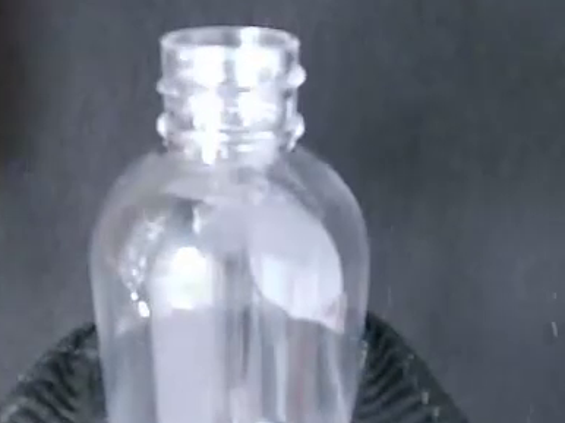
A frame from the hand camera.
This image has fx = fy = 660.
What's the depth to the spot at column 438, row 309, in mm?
Around 166 millimeters.
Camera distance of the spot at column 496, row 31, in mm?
Around 142 millimeters.
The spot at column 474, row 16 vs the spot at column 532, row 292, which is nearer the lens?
The spot at column 474, row 16.
